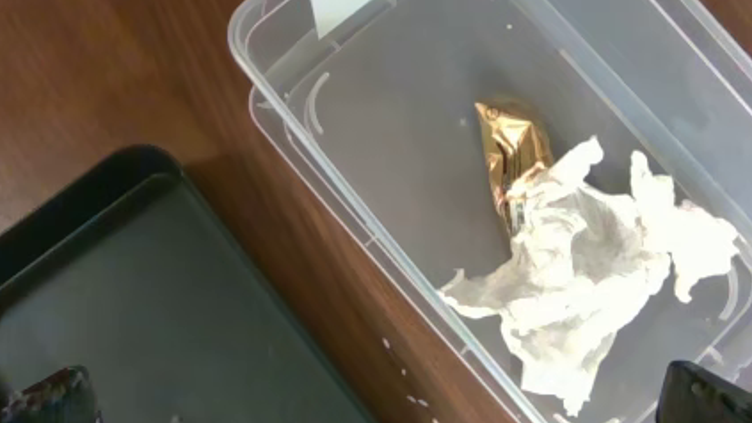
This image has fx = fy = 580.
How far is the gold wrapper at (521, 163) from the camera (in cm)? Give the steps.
Actual span ≈ 3.8 cm
Edges: (489, 170), (552, 158)
Apparent span = sqrt((552 - 489)^2 + (170 - 158)^2) = 64 px
Depth = focal length * actual span / apparent span = 580 * 3.8 / 64 = 34.4 cm
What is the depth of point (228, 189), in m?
0.350
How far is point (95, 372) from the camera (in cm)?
32.9
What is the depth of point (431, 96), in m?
0.365
